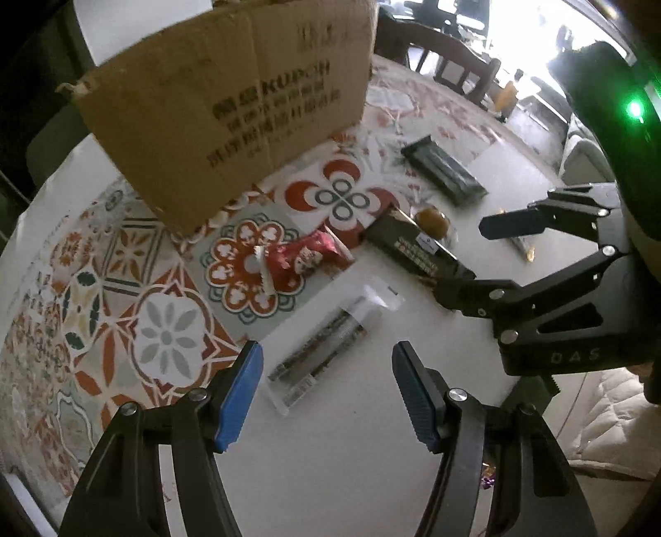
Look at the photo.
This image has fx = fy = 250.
lens-to-surface at [190, 229] distance (centimeters): 18.3
the surface at [346, 193] z-depth (centimeters): 20.8
straight-line distance the surface at [190, 229] to the surface at [346, 193] (centimeters): 13.4
lens-to-surface at [400, 98] distance (centimeters): 27.5
range the surface at [267, 213] to the surface at [114, 236] (centimeters): 17.4
camera depth of the surface at [114, 236] (centimeters): 19.4
distance camera to the surface at [419, 128] (centimeters): 25.0
viewer distance to the surface at [321, 228] (centimeters): 19.1
